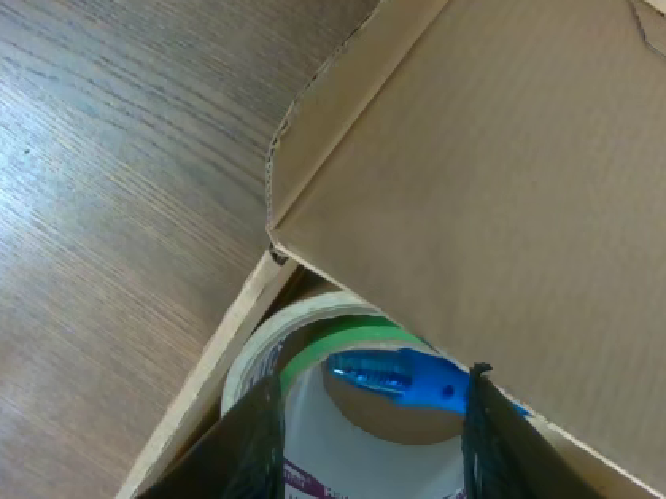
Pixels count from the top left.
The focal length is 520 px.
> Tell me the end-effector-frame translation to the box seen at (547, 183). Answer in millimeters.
43 mm to the right / 24 mm up / 48 mm forward
